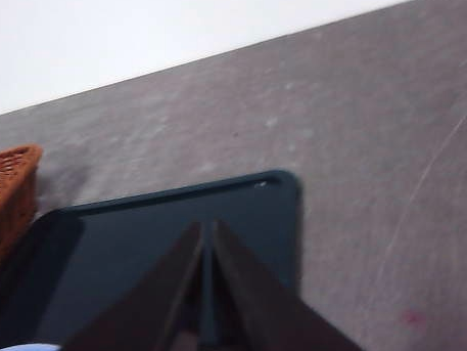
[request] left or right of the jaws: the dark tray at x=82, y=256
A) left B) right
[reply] A
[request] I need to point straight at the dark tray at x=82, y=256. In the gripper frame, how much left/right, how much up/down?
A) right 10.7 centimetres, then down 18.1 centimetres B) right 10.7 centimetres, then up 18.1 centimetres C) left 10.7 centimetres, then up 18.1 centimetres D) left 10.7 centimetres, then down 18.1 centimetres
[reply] D
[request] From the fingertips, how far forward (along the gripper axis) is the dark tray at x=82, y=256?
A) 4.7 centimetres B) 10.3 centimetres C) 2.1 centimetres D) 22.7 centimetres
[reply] D
